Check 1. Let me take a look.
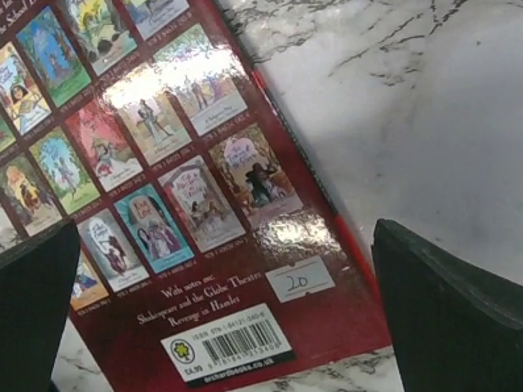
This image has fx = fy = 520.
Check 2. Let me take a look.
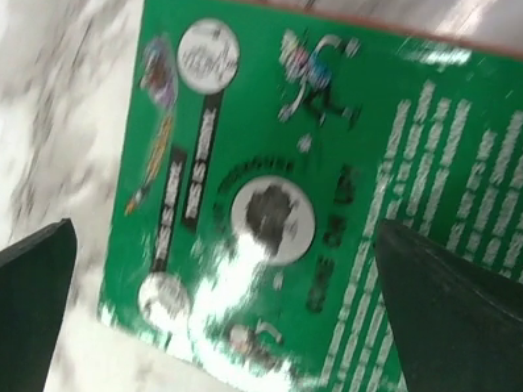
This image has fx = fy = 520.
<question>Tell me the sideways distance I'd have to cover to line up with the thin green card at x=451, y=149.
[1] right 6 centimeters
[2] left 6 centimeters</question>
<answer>1</answer>
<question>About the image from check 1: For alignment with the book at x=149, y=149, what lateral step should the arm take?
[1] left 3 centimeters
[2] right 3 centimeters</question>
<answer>1</answer>
